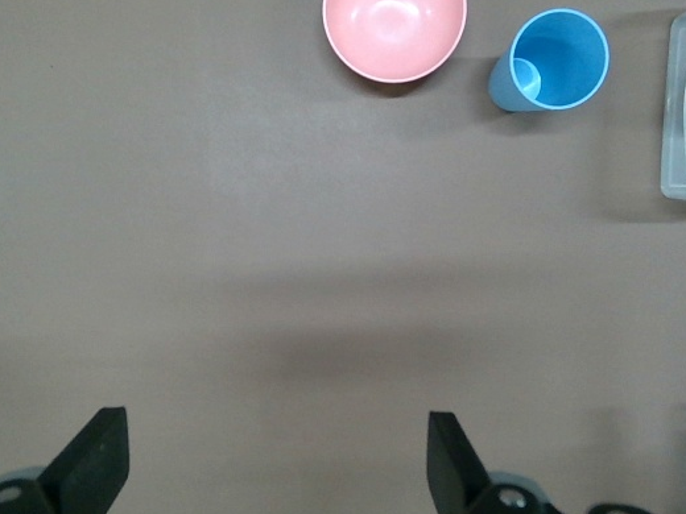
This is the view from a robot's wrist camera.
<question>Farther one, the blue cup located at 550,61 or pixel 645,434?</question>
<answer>pixel 645,434</answer>
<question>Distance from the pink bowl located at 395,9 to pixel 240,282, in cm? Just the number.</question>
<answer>32.8</answer>
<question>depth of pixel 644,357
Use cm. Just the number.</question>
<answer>58.0</answer>
